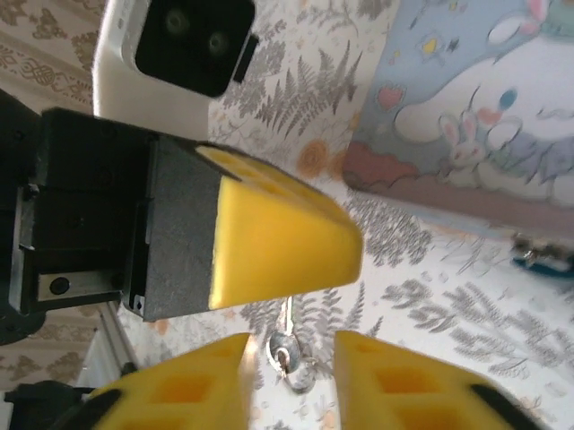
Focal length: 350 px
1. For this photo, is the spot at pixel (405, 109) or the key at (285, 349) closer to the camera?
the spot at pixel (405, 109)
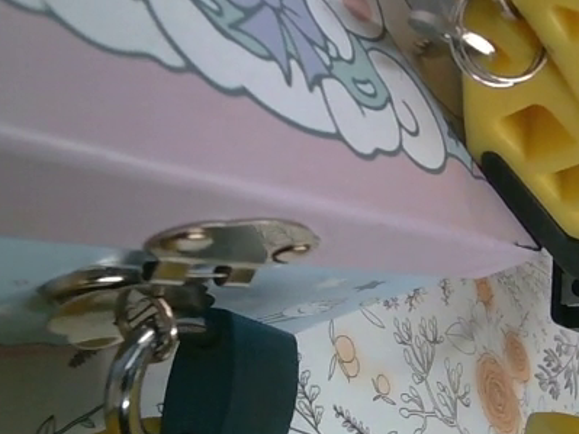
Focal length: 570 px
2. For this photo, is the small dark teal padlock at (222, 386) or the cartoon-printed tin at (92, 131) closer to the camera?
the cartoon-printed tin
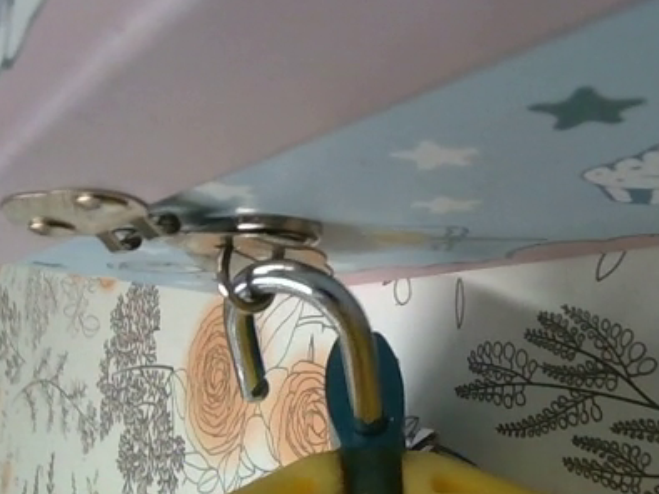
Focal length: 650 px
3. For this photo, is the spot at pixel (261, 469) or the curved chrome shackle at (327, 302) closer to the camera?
the curved chrome shackle at (327, 302)
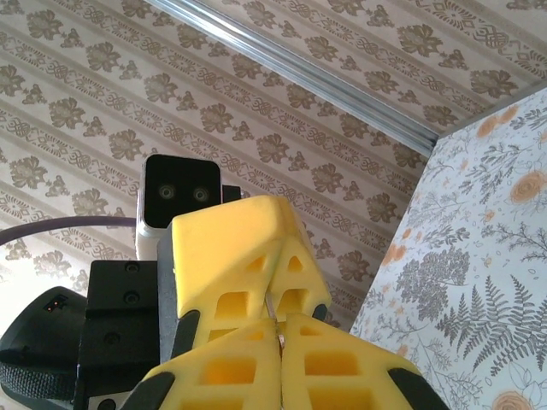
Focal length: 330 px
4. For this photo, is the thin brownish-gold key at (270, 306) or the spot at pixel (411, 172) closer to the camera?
the thin brownish-gold key at (270, 306)
